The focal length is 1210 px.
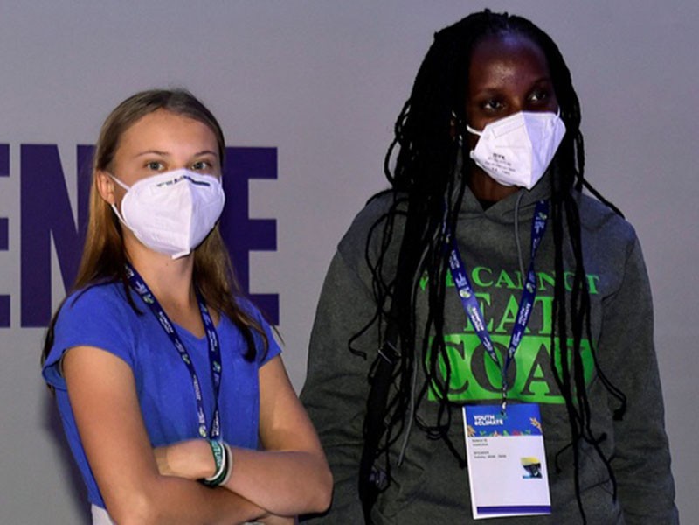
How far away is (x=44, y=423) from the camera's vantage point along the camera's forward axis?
13.0 ft

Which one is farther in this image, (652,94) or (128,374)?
(652,94)

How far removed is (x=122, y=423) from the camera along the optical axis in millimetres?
2008

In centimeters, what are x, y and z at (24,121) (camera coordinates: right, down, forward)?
(-106, -46, 397)

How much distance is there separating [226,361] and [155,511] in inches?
13.7

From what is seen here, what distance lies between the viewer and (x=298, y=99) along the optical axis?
4.16 m

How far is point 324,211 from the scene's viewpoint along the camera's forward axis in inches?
164

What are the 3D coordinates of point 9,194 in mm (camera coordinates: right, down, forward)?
(-1110, -221, 3959)

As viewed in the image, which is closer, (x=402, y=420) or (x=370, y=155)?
(x=402, y=420)

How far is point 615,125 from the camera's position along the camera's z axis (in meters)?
4.37

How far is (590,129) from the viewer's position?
4.35 m

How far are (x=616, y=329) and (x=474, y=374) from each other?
0.34m

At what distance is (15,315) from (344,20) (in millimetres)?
1493

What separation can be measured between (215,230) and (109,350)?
466 mm

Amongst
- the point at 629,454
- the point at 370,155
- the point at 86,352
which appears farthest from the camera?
the point at 370,155

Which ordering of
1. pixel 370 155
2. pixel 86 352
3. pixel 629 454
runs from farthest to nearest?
pixel 370 155, pixel 629 454, pixel 86 352

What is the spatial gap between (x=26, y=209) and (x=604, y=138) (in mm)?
2026

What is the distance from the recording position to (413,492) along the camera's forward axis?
2.28 metres

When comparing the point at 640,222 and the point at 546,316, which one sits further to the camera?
the point at 640,222

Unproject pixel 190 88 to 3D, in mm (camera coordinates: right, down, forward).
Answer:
(-536, -583, 4079)

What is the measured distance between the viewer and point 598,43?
4346 millimetres

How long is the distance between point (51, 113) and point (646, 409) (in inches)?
92.2

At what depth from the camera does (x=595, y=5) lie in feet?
14.2
